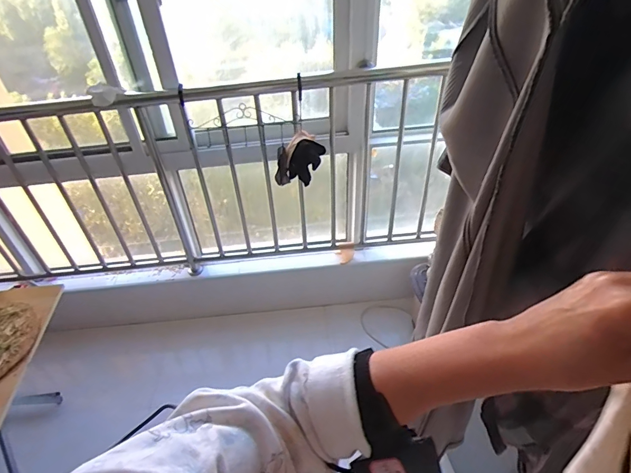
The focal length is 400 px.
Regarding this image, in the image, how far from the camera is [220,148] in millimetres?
1451

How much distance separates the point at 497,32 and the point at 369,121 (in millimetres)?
1117

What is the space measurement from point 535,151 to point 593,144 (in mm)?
66

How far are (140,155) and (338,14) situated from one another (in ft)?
2.78

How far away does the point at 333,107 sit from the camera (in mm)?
1369

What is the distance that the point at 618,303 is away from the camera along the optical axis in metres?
0.25

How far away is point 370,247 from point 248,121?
0.80 m

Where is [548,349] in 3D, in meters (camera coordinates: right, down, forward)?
(0.154, 0.075, 0.275)

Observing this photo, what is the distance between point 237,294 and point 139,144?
79.4cm

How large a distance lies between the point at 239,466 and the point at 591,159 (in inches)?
16.29

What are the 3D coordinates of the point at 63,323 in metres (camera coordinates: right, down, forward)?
(-1.051, 0.363, 1.579)

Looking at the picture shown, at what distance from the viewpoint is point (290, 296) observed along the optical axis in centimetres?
188.5

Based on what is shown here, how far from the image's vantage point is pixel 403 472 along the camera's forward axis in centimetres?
33.0

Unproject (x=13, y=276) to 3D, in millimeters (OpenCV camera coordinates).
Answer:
(-1297, 173, 1613)

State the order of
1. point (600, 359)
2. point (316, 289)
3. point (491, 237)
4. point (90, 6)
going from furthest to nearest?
1. point (316, 289)
2. point (90, 6)
3. point (491, 237)
4. point (600, 359)

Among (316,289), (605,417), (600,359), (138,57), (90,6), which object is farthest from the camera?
(316,289)

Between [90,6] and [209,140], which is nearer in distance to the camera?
[90,6]

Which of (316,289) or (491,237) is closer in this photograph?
(491,237)

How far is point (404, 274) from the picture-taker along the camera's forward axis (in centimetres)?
180.9

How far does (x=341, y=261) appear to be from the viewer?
1822mm

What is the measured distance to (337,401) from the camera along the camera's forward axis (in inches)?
12.73

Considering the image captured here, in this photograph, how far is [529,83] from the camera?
33.3 centimetres

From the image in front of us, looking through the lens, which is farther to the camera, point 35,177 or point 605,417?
point 35,177
